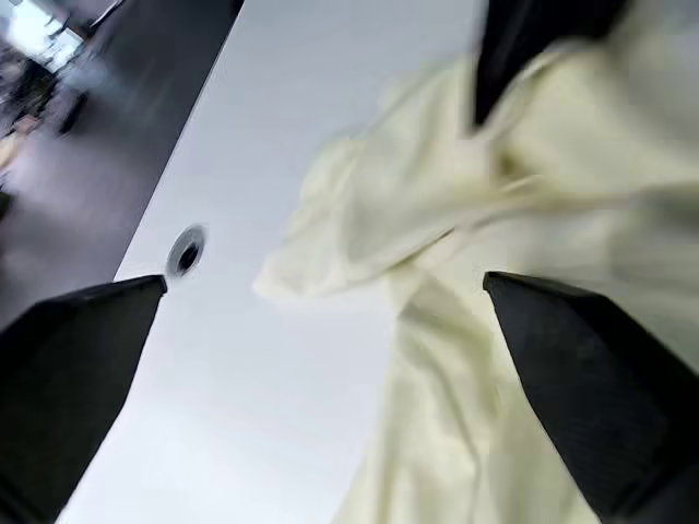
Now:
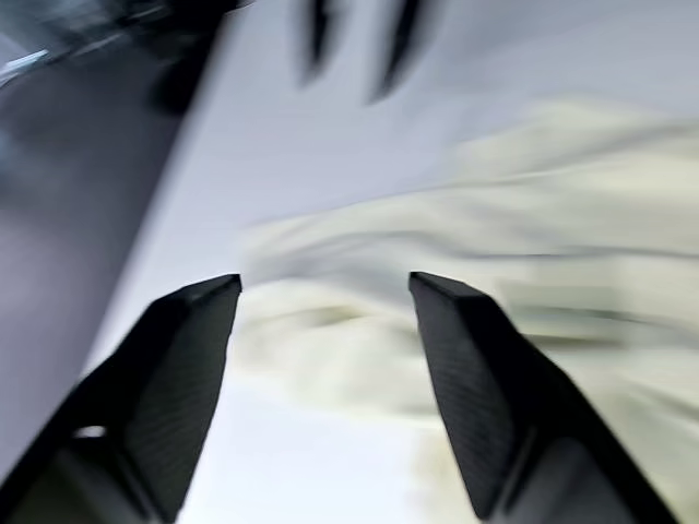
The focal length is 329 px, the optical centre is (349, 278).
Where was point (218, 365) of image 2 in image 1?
on the gripper
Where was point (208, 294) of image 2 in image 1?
on the gripper
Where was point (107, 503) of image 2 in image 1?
on the gripper
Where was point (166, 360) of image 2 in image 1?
on the gripper
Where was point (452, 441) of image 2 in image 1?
on the gripper
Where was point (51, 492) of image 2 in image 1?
on the gripper
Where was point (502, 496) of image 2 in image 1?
on the gripper
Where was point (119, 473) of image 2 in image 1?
on the gripper
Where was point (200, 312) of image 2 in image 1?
on the gripper
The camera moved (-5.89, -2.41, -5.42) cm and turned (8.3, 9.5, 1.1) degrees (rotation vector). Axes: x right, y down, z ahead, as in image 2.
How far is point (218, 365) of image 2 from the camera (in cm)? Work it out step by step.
Match in image 1: it moves with the camera, so can't triangulate
Depth ≈ 8.5 cm
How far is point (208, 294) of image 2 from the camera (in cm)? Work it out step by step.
Match in image 1: it moves with the camera, so can't triangulate
Depth ≈ 8.0 cm
